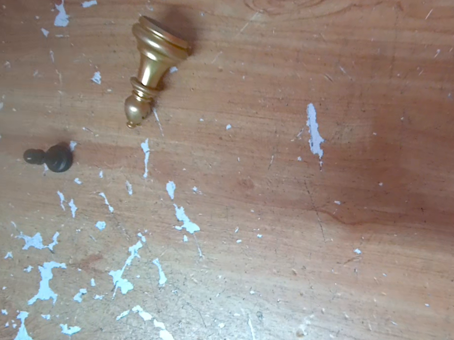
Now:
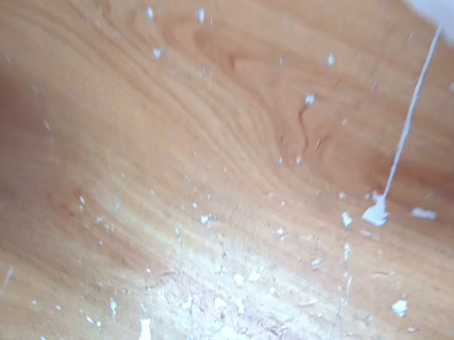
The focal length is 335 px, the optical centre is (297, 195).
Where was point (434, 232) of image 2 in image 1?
[100, 12]
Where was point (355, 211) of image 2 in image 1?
[48, 23]
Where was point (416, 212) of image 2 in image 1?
[84, 5]
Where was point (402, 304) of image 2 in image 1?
[98, 74]
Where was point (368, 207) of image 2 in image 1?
[55, 16]
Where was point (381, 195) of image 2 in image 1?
[60, 4]
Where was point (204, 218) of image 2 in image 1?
out of view
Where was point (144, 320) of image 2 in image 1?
out of view
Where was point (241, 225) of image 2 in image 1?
out of view
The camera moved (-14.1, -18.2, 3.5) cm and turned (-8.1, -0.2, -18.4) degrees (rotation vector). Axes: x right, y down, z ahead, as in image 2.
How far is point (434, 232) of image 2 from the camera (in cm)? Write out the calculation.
Same point in image 1: (100, 12)
Lens distortion: small, but non-square pixels can throw off triangulation
Depth: about 15.4 cm
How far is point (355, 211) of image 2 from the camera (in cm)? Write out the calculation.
Same point in image 1: (48, 23)
Lens distortion: small, but non-square pixels can throw off triangulation
Depth: about 15.9 cm
